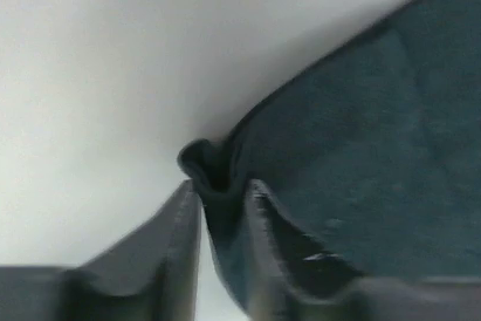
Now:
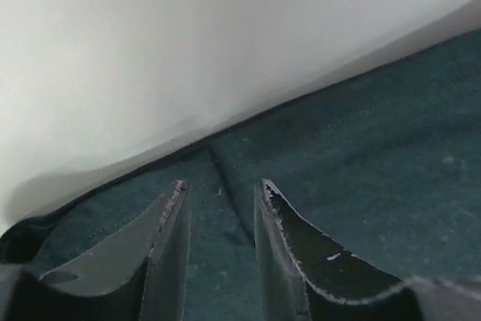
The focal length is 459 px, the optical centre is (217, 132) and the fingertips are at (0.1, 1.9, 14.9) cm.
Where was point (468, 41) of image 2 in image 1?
out of view
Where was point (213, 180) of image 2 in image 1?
[400, 63]
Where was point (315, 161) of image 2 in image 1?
out of view
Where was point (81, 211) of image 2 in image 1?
[262, 119]
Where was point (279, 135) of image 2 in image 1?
[466, 1]
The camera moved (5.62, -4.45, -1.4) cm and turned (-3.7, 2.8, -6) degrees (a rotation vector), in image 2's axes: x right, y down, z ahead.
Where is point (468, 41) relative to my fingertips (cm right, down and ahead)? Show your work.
Same point in image 1: out of view, so can't triangulate
Estimated depth ≈ 14.8 cm
Right of the camera = (x − centre x) × depth / focal length = (468 − 217) × 14.8 / 459 = 8.1 cm
Down from the camera = (y − centre y) × depth / focal length = (41 − 132) × 14.8 / 459 = -2.9 cm
From the fingertips = (right, down, depth) − fingertips = (8.1, -2.9, 14.8) − (0.1, 1.9, 14.9) = (8.0, -4.8, -0.1) cm
Is that point where the fingertips would close? no
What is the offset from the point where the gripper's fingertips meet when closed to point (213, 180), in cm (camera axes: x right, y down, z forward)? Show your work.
Same point in image 1: (400, 63)
Lens distortion: small
Corrected for the turn = (400, 63) rotated by (3.7, -2.8, 6) degrees = (384, 52)
Disparity in x = 384 − 213 = 171 px
Pixels from centre = 384 − 217 = 167 px
Depth = (focal length × move right − pixels from centre × move ahead) / disparity = (459 × 5.62 − 167 × (-1.4)) / 171 = (2579.58 − (-233.8)) / 171 = 2813.38 / 171 = 16.5 cm
Right of the camera = (x − centre x) × depth / focal length = (213 − 217) × 16.5 / 459 = -0.1 cm
Down from the camera = (y − centre y) × depth / focal length = (180 − 132) × 16.5 / 459 = 1.7 cm
From the fingertips = (right, down, depth) − fingertips = (-0.1, 1.7, 16.5) − (0.1, 1.9, 14.9) = (-0.2, -0.2, 1.6) cm
Is that point where the fingertips would close? maybe
